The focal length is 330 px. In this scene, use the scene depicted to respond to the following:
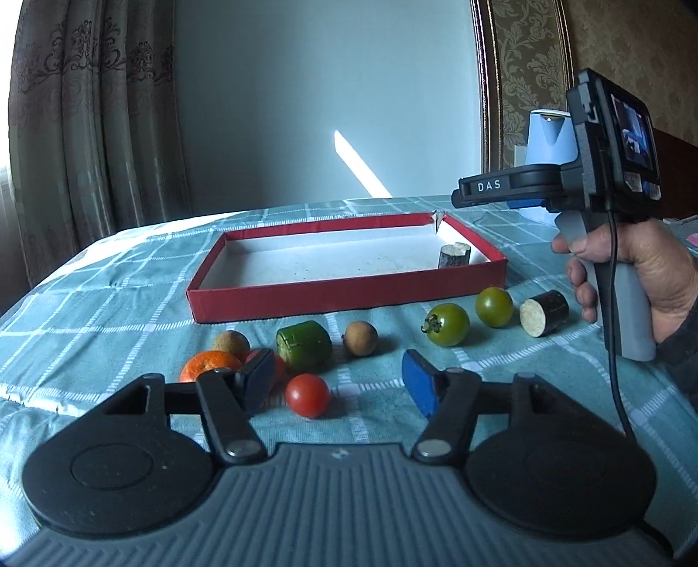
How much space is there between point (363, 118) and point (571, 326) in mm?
1089

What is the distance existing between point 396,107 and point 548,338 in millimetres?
1089

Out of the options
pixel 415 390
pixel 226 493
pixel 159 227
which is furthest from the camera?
pixel 159 227

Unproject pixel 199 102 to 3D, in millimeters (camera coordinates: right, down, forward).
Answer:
(-589, -731, 1135)

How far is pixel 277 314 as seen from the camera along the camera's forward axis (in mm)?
285

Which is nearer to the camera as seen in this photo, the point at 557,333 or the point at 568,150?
the point at 557,333

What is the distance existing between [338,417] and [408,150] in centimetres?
113.8

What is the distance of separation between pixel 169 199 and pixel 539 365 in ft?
4.529

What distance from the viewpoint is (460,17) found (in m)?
0.878

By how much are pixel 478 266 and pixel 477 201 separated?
8.3 cm

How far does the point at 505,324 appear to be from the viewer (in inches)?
9.72

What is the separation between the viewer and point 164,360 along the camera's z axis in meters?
0.230

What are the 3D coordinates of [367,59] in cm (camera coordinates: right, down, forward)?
(10.3, -80.7, 101.9)

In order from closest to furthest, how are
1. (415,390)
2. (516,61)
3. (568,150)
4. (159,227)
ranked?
(415,390)
(568,150)
(159,227)
(516,61)

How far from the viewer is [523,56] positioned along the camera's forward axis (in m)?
0.835

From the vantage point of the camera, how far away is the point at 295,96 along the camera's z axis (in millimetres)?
1109

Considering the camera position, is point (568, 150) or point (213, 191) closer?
point (568, 150)

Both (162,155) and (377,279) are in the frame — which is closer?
(377,279)

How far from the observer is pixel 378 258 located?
39.9 cm

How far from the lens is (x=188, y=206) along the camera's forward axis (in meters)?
1.305

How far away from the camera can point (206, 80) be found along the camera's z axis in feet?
3.603

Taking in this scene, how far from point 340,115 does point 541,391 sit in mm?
1223

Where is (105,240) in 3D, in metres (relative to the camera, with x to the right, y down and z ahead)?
(-0.534, -0.081, 0.599)
